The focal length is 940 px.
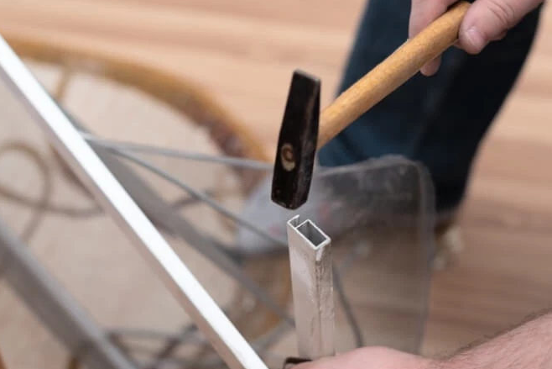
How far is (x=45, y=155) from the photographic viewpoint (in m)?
1.04

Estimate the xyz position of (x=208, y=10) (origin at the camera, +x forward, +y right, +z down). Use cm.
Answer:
(142, -10, -26)

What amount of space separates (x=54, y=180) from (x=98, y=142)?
0.44 metres

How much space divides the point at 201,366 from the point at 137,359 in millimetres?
70

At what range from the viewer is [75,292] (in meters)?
1.01

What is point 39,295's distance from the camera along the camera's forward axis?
971 millimetres

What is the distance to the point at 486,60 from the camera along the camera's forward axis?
0.91 meters

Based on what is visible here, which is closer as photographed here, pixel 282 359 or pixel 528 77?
pixel 282 359

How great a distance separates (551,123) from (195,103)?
18.5 inches

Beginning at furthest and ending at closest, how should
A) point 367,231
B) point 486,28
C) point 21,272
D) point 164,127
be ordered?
point 164,127
point 21,272
point 367,231
point 486,28

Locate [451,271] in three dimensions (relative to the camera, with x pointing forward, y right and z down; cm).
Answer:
(109, 20, 10)

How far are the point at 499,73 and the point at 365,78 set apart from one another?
0.47 meters

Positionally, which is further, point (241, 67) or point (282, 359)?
point (241, 67)

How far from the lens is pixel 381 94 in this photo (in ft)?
1.62

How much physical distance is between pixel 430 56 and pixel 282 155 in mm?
119

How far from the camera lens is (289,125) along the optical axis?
461 millimetres

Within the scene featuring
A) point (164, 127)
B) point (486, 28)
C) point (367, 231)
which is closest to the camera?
point (486, 28)

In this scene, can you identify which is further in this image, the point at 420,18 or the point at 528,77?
the point at 528,77

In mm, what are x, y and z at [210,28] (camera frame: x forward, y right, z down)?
(1396, -95, -228)

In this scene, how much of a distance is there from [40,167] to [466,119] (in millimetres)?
464

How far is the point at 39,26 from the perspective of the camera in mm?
1402

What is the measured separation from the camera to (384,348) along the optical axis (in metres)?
0.57

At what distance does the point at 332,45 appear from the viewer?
135 centimetres
